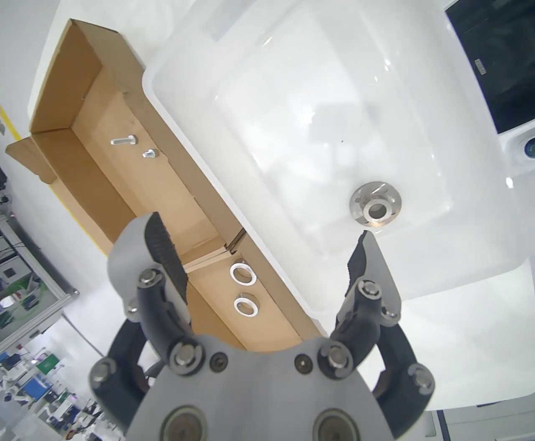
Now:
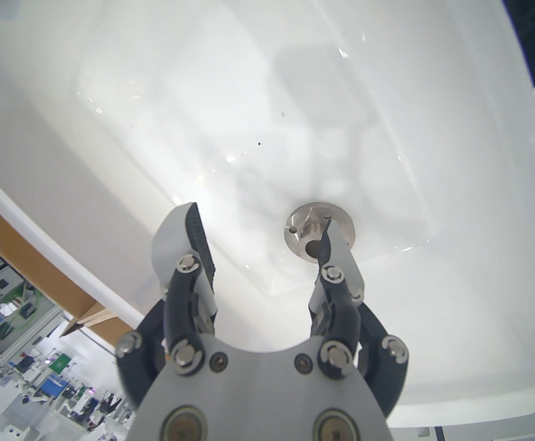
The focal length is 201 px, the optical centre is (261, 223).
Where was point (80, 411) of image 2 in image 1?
[60, 418]
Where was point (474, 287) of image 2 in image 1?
[479, 249]
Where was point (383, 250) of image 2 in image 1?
[417, 218]
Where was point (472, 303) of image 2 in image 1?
[478, 263]
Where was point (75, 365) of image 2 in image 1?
[62, 368]
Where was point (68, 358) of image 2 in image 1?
[57, 359]
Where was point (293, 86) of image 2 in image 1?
[371, 106]
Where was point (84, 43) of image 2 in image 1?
[232, 62]
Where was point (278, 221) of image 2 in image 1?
[344, 194]
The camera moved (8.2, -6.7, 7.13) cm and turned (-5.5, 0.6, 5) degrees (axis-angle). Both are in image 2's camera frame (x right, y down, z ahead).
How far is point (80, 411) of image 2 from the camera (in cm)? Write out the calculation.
Match in image 1: (60, 418)
Lens distortion: too large to triangulate
Depth ~ 410.5 cm
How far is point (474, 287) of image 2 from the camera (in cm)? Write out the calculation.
Match in image 1: (479, 249)
Lens distortion: too large to triangulate
Depth ~ 15.2 cm
